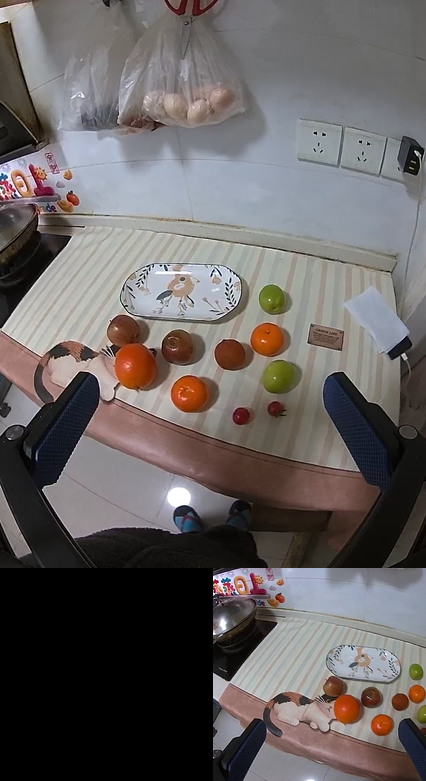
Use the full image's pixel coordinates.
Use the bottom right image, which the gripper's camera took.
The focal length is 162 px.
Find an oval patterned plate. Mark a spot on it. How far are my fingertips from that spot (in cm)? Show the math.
Where the fingertips would meet: at (331, 714), depth ~ 13.1 cm
Oval patterned plate: at (363, 663), depth ~ 60.6 cm
Ahead = object depth - fingertip depth = 60.6 - 13.1 = 47.5 cm
Right of the fingertips ~ 12.3 cm
Down from the fingertips ~ -6.6 cm
Straight-line distance = sqrt(ahead**2 + right**2 + down**2) = sqrt(47.5**2 + 12.3**2 + (-6.6)**2) = 49.5 cm
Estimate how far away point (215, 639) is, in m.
0.552
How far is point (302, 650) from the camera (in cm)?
67.2
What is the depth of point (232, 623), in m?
0.573
